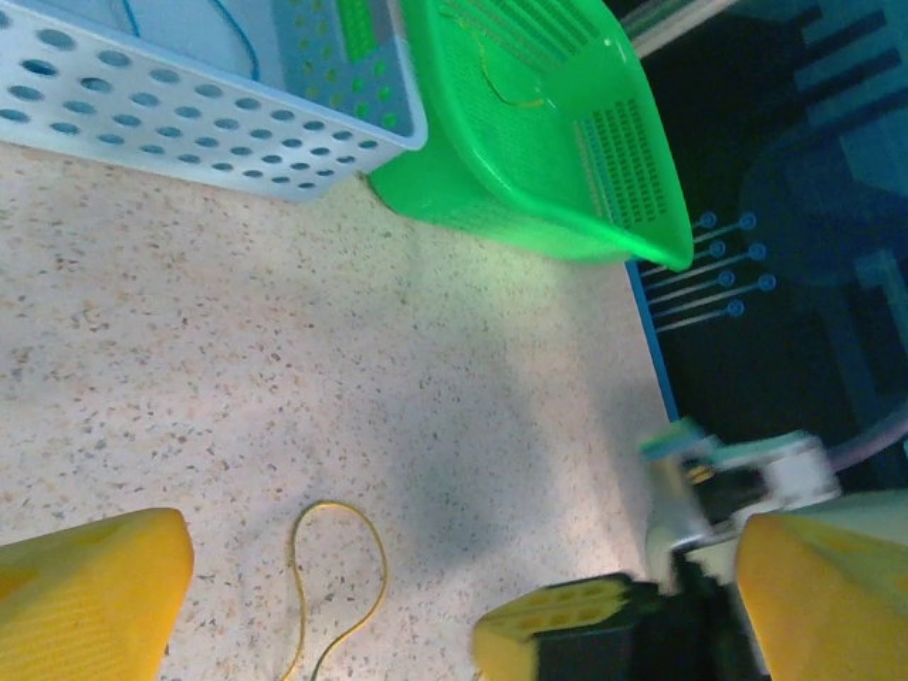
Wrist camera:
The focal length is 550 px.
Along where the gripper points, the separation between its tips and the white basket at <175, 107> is 5.5 inches.
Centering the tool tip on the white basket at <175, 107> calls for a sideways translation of 4.0 inches to the left.
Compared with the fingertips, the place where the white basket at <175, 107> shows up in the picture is higher.
